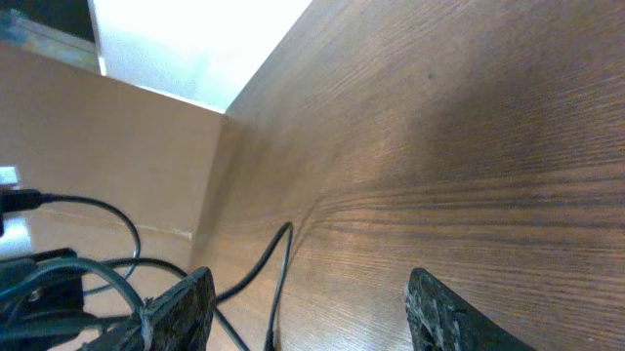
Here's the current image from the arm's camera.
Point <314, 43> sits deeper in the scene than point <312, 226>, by 13.1 centimetres.
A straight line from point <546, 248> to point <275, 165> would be 39.9 centimetres long.
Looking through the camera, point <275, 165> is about 50.9 centimetres away.
